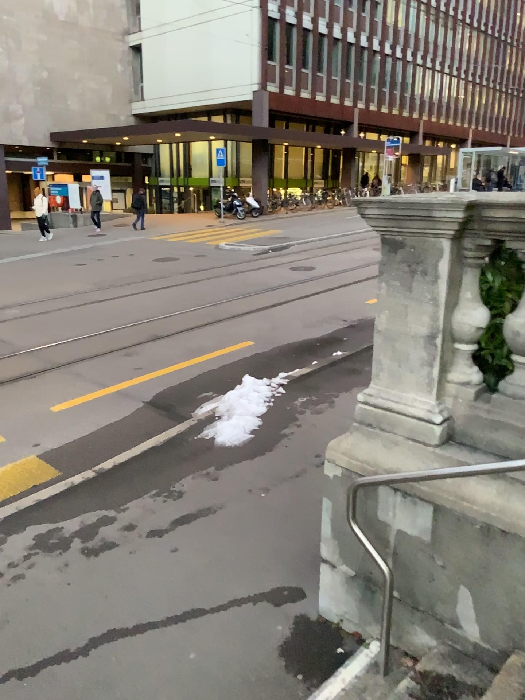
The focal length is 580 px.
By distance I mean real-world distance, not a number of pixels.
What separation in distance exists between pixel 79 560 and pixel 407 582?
2.03m

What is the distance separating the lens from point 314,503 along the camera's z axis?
4.03 m

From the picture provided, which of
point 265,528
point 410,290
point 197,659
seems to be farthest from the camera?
point 265,528

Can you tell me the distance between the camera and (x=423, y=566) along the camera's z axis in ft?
8.42

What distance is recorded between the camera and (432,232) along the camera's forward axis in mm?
2369

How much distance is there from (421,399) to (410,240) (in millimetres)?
713

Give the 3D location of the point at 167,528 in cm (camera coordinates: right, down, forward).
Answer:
(-63, 124, 386)

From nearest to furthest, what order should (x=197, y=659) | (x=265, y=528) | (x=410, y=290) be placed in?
(x=410, y=290), (x=197, y=659), (x=265, y=528)

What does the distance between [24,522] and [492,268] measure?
135 inches

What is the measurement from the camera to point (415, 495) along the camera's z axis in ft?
8.23

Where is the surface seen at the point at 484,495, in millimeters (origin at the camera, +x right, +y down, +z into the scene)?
(905, 621, 2350)

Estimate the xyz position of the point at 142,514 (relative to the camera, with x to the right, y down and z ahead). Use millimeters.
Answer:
(-835, 1203, 4047)

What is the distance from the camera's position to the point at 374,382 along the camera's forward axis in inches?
107

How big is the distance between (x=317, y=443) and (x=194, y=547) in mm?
1678

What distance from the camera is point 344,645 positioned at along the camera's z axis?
2793mm

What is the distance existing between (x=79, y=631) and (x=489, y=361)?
96.8 inches

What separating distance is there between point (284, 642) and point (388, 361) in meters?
1.50

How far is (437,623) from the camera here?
2562 millimetres

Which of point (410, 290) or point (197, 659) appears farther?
point (197, 659)

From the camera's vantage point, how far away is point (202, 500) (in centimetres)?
416

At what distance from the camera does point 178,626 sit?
119 inches
